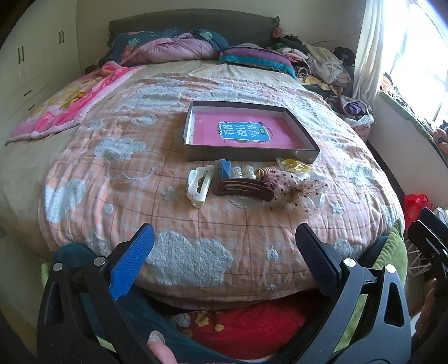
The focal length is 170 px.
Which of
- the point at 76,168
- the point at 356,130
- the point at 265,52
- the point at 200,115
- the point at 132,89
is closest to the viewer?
the point at 76,168

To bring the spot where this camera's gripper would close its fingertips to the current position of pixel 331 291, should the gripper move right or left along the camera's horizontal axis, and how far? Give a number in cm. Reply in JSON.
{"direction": "right", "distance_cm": 5.2}

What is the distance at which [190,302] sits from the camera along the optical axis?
253 mm

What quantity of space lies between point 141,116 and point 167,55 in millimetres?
1012

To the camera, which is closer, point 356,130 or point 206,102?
point 206,102

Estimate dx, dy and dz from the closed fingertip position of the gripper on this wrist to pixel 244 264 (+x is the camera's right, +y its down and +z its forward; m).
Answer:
(0.032, 0.097, 0.107)

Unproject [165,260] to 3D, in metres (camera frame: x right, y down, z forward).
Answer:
(-0.086, 0.122, 0.225)

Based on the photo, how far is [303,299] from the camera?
27.9 cm

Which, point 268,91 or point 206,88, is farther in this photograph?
point 268,91

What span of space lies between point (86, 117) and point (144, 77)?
0.481 m

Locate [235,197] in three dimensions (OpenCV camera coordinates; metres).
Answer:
(0.020, 0.032, 0.297)

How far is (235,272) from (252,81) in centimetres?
84.3

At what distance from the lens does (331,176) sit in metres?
0.361

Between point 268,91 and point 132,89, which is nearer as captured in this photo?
point 132,89

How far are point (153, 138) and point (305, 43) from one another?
2.307m

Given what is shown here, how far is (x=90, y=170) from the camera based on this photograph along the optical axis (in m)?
0.295

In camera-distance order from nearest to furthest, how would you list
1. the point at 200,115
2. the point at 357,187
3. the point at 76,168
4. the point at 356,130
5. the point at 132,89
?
1. the point at 76,168
2. the point at 357,187
3. the point at 200,115
4. the point at 132,89
5. the point at 356,130

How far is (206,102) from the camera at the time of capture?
0.473 m

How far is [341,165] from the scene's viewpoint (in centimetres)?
39.0

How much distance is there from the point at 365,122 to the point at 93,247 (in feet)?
6.198

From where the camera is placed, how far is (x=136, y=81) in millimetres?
736

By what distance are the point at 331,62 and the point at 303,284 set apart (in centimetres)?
203.2

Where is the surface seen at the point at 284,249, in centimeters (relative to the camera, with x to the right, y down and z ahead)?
(9.8, 11.3, 24.8)

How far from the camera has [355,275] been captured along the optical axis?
5.2 centimetres

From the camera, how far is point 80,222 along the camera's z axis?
0.223 m

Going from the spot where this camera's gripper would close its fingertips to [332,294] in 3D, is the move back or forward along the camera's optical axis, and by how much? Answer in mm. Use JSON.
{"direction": "back", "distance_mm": 74}

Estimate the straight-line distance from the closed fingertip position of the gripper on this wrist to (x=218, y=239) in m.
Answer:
0.131
